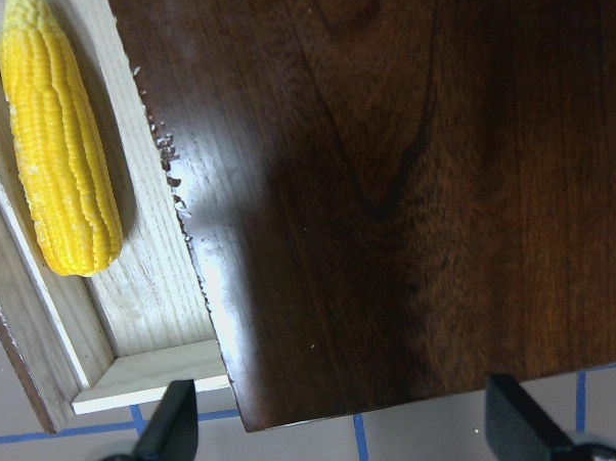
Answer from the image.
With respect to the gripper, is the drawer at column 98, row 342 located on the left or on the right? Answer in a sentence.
To reach the drawer at column 98, row 342, the hand has to go left.
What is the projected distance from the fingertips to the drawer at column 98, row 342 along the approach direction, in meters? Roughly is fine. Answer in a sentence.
Counting only the direction the gripper points, the drawer at column 98, row 342 is ahead of the jaw tips by 0.23m.
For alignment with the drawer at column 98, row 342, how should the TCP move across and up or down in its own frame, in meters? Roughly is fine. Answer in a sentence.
To center the drawer at column 98, row 342 on the tool axis, the gripper moves 0.18m left and 0.07m down.
